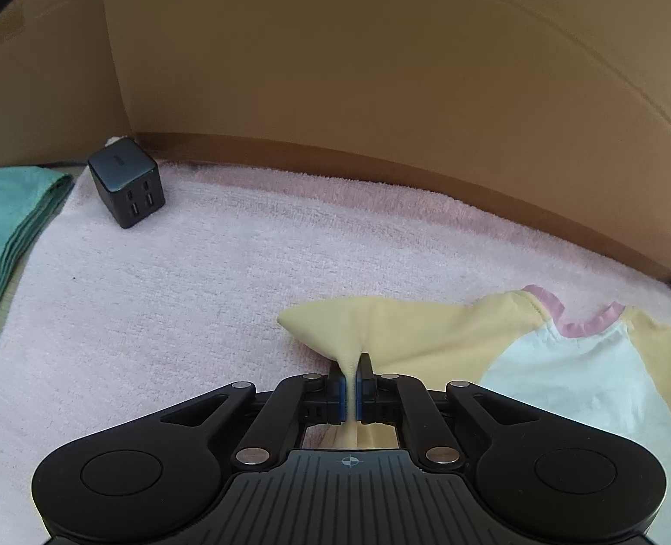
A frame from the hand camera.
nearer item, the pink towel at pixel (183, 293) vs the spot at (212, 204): The pink towel at pixel (183, 293)
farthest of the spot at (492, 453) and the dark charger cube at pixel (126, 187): The dark charger cube at pixel (126, 187)
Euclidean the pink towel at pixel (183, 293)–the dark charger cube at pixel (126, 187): 84 millimeters
